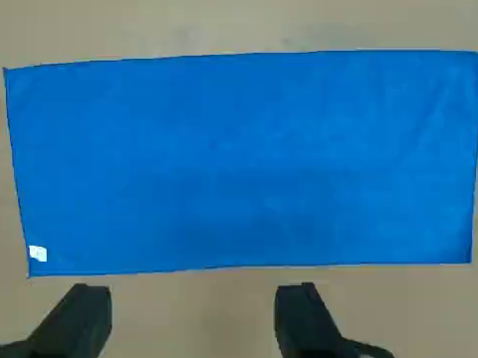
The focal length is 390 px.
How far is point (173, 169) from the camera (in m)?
0.613
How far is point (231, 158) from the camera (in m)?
0.610
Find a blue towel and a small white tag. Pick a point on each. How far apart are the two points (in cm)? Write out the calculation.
Blue towel: pixel (320, 158), depth ≈ 61.0 cm
Small white tag: pixel (36, 251), depth ≈ 63.7 cm
Gap in the image plane ≈ 48.8 cm
Depth gap = 63.7 − 61.0 = 2.7 cm
Total distance = √(gap in the image plane² + depth gap²) = √(48.8² + 2.7²) = 48.9 cm
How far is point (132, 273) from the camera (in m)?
0.645
